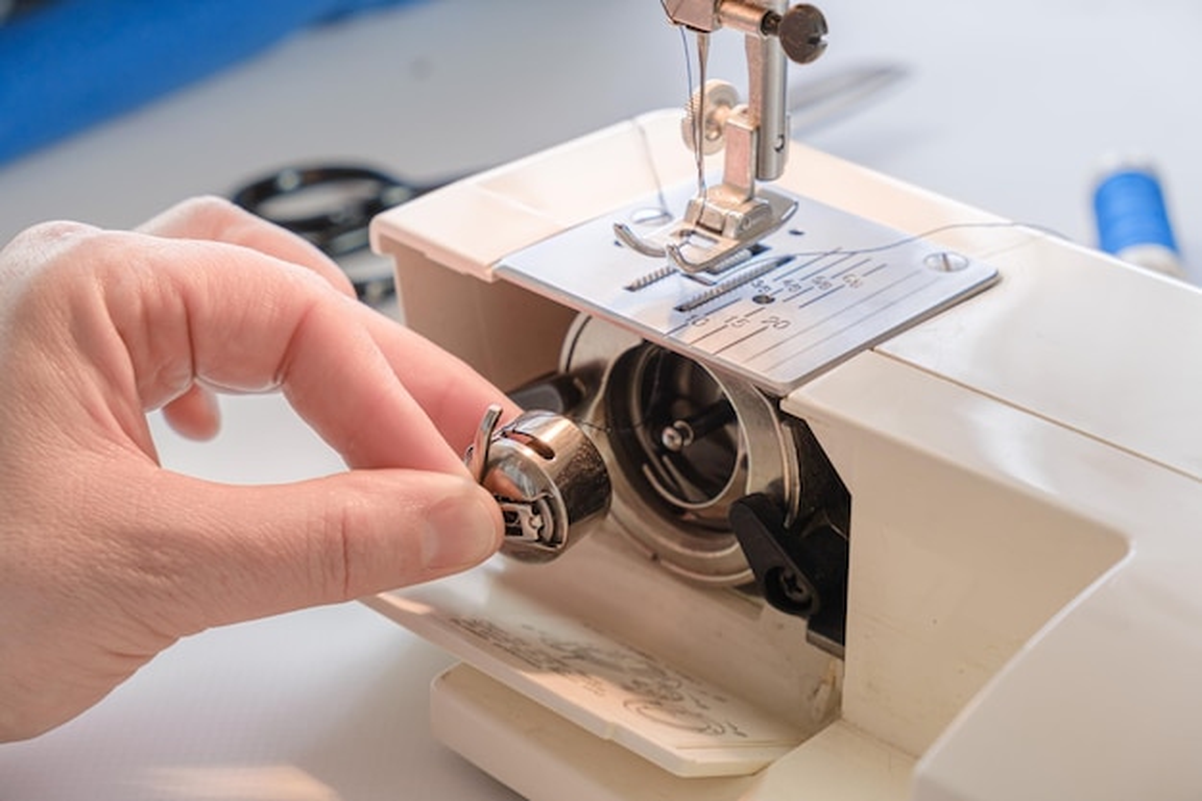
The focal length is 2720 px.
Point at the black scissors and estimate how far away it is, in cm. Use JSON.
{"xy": [329, 202], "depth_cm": 58.7}
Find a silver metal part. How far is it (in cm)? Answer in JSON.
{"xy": [761, 294], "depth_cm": 41.4}
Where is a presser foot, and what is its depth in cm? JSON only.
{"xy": [713, 231], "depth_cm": 42.2}
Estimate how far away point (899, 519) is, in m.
0.384
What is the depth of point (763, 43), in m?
0.400
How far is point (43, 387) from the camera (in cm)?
38.8
